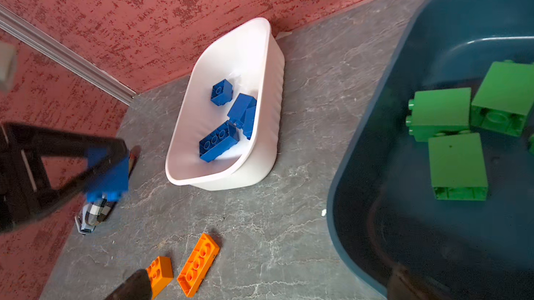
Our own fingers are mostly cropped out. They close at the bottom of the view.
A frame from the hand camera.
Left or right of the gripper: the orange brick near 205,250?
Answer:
Left, judging by the image.
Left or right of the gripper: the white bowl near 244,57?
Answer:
Left, judging by the image.
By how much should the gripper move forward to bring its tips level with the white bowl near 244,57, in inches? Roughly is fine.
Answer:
About 15 in, forward only.
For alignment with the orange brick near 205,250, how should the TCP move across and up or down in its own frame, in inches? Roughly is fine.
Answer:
Move 3 in left and 7 in down.
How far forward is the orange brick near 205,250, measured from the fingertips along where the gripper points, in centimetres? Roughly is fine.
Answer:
Still 17 cm.
